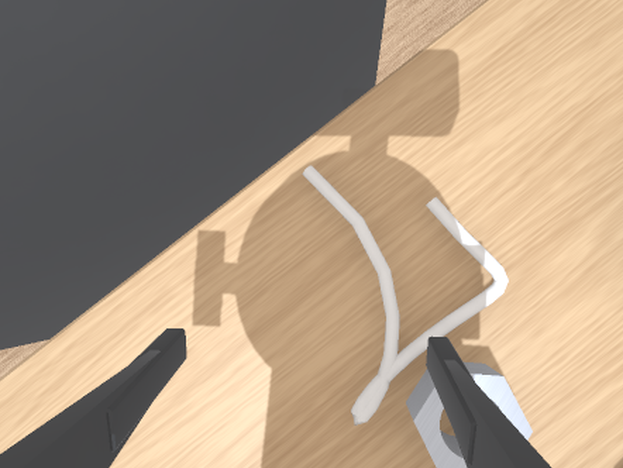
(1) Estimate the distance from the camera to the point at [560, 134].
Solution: 162 mm or so.
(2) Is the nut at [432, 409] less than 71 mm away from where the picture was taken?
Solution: No
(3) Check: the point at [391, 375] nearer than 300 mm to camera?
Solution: Yes
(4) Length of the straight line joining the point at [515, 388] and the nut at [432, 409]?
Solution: I'd say 45 mm.
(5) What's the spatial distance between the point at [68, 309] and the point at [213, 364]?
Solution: Best guess: 1016 mm.
